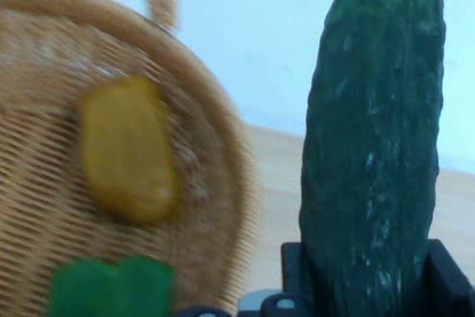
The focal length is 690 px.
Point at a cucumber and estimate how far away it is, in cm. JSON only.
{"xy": [373, 110], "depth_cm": 16.3}
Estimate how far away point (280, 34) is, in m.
0.517
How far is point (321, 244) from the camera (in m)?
0.169
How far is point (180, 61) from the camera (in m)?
0.399
